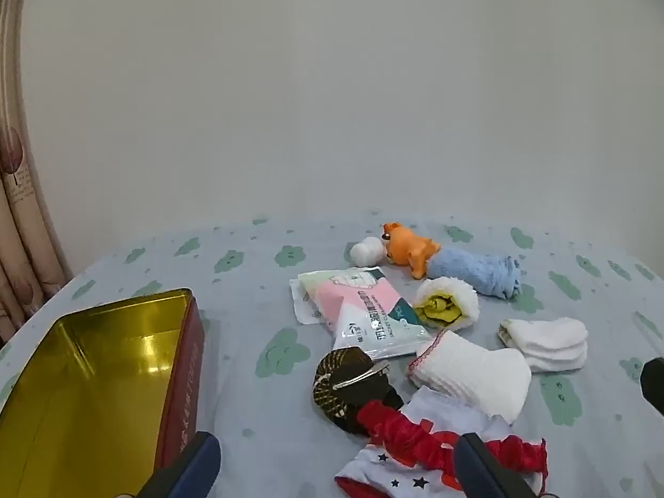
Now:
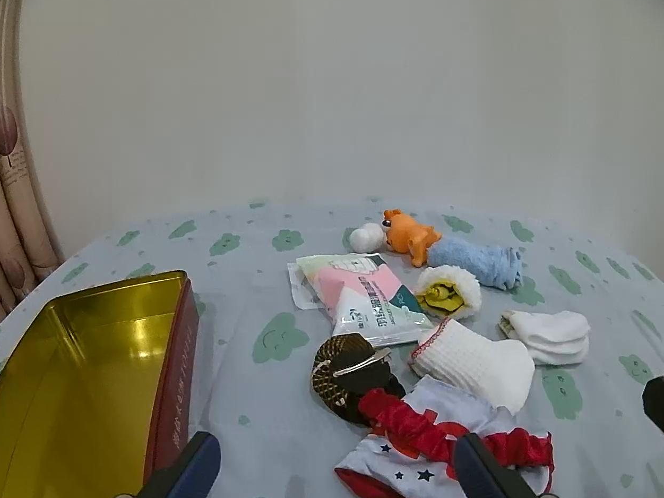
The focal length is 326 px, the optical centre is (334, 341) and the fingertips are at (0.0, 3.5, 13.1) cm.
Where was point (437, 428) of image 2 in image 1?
[432, 438]
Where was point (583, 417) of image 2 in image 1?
[581, 422]
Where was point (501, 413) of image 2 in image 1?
[497, 421]
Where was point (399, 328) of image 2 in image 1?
[398, 340]
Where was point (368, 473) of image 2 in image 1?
[366, 481]
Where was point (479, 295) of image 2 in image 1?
[476, 305]
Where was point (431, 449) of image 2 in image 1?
[426, 457]
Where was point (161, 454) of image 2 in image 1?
[167, 463]
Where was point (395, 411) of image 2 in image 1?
[391, 421]
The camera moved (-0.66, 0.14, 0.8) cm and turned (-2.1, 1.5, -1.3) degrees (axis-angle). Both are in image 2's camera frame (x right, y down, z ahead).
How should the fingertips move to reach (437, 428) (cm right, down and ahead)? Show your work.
In image 1: (432, 438)
Lens distortion: small
With the camera's turn undone = (432, 438) rotated by (2.1, -1.5, 1.3) degrees = (420, 427)
Parallax in x = 420 - 437 = -17 px
Pixels from centre = 420 - 334 = 86 px
Depth = (focal length * move right - pixels from centre * move ahead) / parallax = (326 * (-0.66) - 86 * 0.8) / (-17) = (-215.16 - 68.8) / (-17) = -283.96 / (-17) = 16.7 cm
Right of the camera ~ 5.6 cm
Down from the camera ~ 4.8 cm
From the fingertips = (right, down, depth) - fingertips = (5.6, 4.8, 16.7) - (0.0, 3.5, 13.1) = (5.6, 1.3, 3.6) cm
Would the fingertips close on that exact spot? no
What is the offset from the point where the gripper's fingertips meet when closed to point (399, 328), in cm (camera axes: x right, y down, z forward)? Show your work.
In image 1: (398, 340)
Lens distortion: small
With the camera's turn undone = (398, 340) rotated by (2.1, -1.5, 1.3) degrees = (389, 329)
Parallax in x = 389 - 399 = -10 px
Pixels from centre = 389 - 334 = 55 px
Depth = (focal length * move right - pixels from centre * move ahead) / parallax = (326 * (-0.66) - 55 * 0.8) / (-10) = (-215.16 - 44) / (-10) = -259.16 / (-10) = 25.9 cm
Right of the camera = (x - centre x) * depth / focal length = (399 - 334) * 25.9 / 326 = 5.2 cm
Down from the camera = (y - centre y) * depth / focal length = (328 - 341) * 25.9 / 326 = -1.0 cm
From the fingertips = (right, down, depth) - fingertips = (5.2, -1.0, 25.9) - (0.0, 3.5, 13.1) = (5.2, -4.5, 12.8) cm
Would the fingertips close on that exact spot? no
